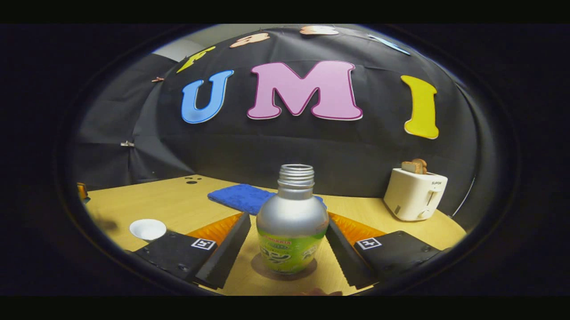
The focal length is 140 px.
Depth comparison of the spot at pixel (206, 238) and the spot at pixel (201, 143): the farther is the spot at pixel (201, 143).
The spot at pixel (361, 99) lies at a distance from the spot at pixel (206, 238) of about 20 inches.
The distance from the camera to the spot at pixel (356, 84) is 11 inches.
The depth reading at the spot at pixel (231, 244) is 3 inches.
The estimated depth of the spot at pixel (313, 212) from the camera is 4 inches.
